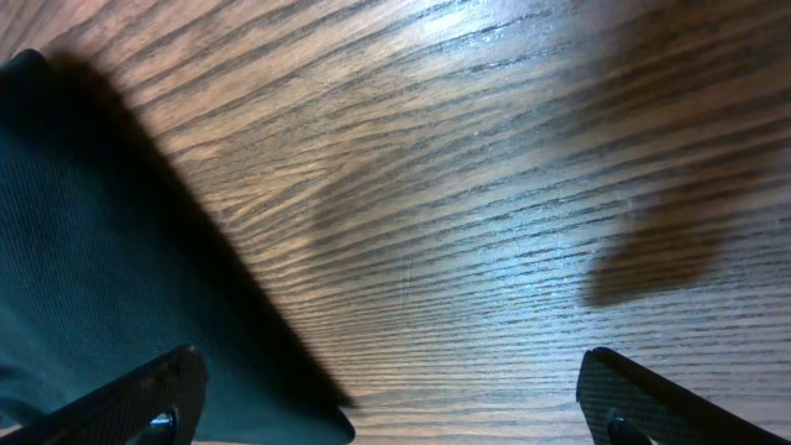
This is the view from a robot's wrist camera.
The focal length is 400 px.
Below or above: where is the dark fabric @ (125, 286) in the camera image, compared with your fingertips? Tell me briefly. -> In the camera image, the dark fabric @ (125, 286) is above the fingertips.
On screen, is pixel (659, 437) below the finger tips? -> Yes.
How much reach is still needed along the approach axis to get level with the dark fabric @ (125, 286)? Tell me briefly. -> Roughly 4 cm.
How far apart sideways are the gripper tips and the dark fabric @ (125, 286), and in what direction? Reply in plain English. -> 9 cm to the left to line up with the dark fabric @ (125, 286).
